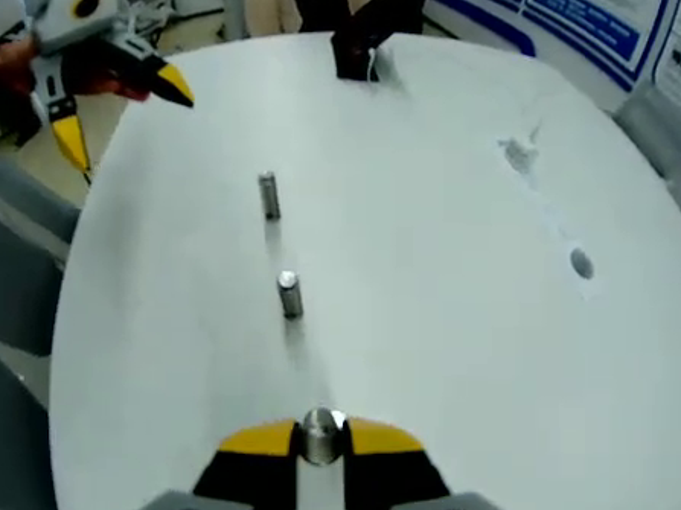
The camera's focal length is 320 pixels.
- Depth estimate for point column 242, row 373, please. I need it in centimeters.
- Close to 22.6 centimeters.
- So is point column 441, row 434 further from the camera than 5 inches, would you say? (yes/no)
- Yes.
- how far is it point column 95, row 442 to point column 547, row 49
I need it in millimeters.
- Estimated: 2904 millimeters.
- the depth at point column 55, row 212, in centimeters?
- Maybe 27.4 centimeters.
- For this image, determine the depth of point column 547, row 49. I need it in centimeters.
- It's about 166.7 centimeters away.
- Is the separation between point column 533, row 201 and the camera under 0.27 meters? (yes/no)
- No.
